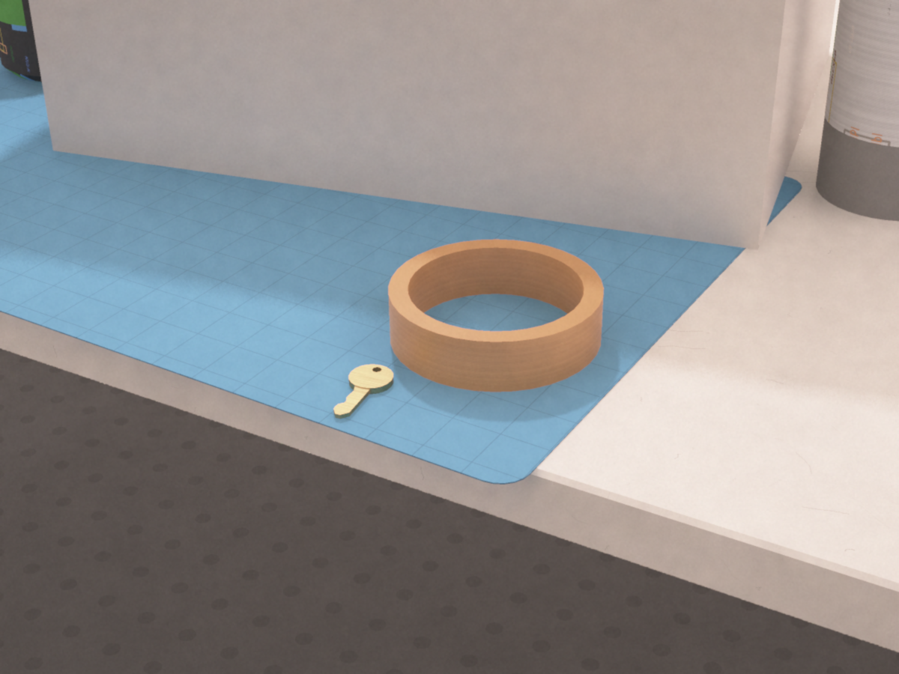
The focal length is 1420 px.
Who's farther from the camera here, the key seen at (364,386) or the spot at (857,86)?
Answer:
spot at (857,86)
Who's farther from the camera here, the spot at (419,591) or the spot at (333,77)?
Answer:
spot at (419,591)
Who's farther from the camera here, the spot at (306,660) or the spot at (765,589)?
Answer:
spot at (306,660)
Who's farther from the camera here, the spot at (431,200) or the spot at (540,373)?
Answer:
spot at (431,200)
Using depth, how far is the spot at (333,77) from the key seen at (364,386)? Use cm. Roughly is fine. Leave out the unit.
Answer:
21
